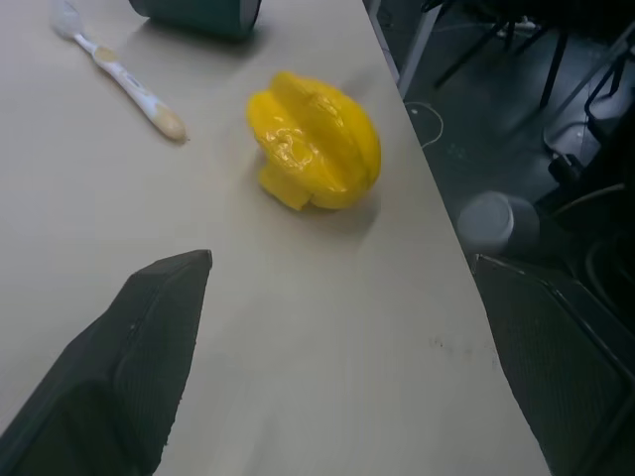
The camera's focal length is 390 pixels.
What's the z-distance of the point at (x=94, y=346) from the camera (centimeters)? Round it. 6
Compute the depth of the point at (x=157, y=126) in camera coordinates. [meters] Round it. 0.29
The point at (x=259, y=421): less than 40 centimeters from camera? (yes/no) Yes.
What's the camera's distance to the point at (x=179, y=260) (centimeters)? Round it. 9
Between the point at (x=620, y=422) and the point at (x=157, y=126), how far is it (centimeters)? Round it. 30
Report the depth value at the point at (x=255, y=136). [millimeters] 248
